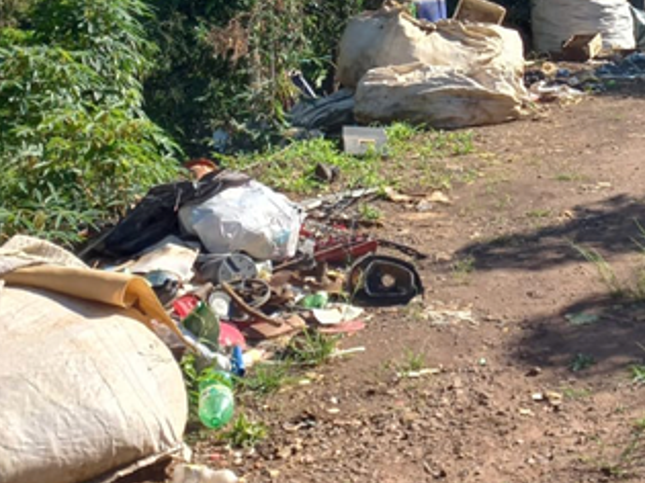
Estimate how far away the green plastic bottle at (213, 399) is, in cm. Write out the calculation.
Edges: (216, 370), (214, 430)
Physical size: about 20.5 cm
Size in the image = sqrt((216 - 214)^2 + (430 - 370)^2) = 60 px
Focal length: about 1140 px
Distance from the camera = focal length * physical size / size in the image = 1140 * 20.5 / 60 = 389.5 cm
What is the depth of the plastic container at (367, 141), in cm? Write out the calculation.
Edges: (341, 139), (388, 141)
Physical size: about 32.6 cm
Size in the image = sqrt((388 - 341)^2 + (141 - 139)^2) = 47 px
Distance from the camera = focal length * physical size / size in the image = 1140 * 32.6 / 47 = 790.7 cm
